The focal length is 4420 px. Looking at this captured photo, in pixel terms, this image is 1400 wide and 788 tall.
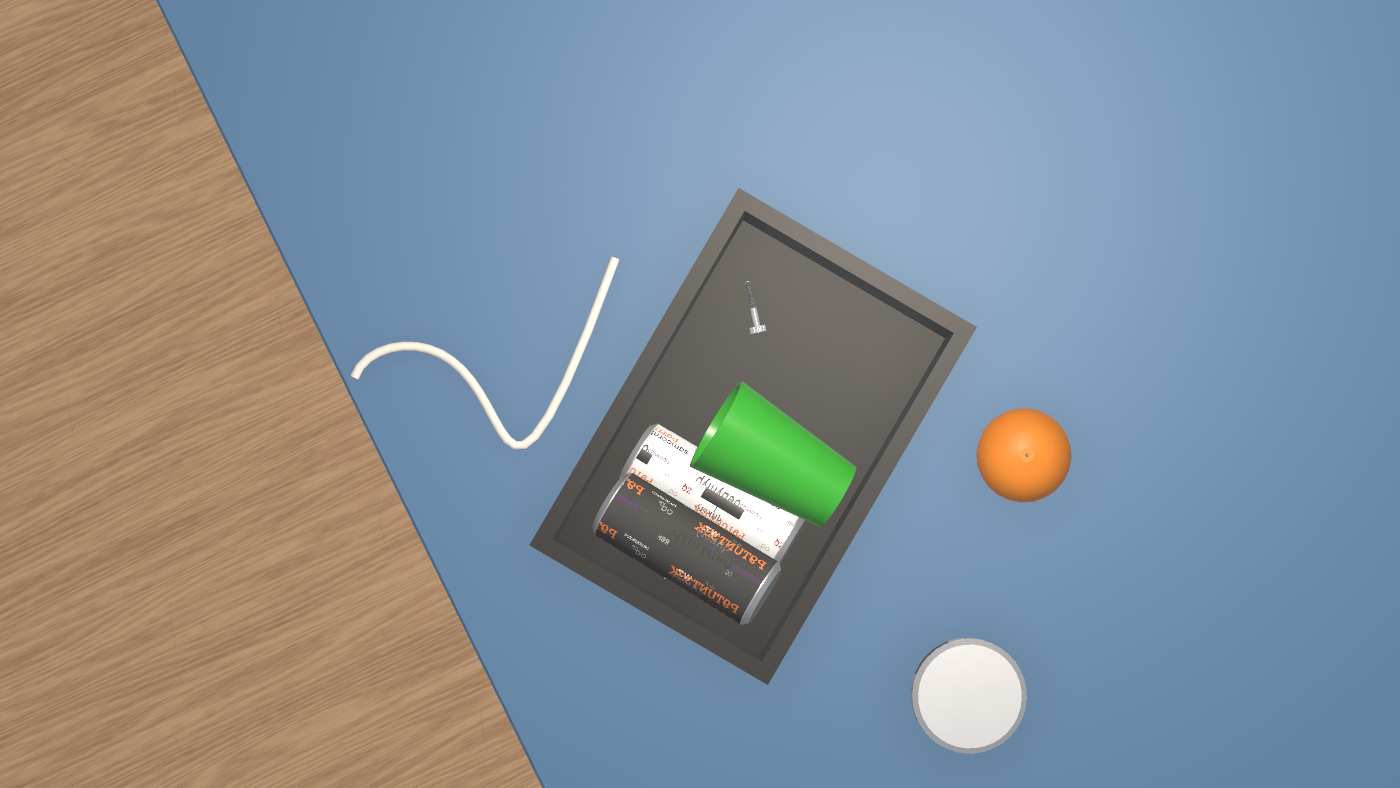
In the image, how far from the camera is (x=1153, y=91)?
3.323m

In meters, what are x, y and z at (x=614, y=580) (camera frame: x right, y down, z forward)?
(-0.062, 0.135, 3.196)

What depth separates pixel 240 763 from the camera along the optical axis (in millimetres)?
4094

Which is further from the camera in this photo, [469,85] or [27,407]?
[27,407]

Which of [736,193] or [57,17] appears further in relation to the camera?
[57,17]

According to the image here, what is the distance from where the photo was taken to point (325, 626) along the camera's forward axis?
4.097 m

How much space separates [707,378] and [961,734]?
12.86 inches

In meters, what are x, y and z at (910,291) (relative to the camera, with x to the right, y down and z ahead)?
(0.152, -0.074, 3.200)

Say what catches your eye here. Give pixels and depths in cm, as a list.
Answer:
- bolt (754, 312): 330.9 cm

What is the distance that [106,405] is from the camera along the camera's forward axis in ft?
13.454

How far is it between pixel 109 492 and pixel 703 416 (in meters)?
0.960

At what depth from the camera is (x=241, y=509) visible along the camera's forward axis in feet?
13.447

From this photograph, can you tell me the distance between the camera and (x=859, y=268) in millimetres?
3201

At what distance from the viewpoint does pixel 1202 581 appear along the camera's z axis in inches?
130.55

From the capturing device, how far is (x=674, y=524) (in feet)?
10.481

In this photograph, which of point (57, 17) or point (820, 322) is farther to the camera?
point (57, 17)

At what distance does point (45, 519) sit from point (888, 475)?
116.9cm

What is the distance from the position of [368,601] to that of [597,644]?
815 millimetres
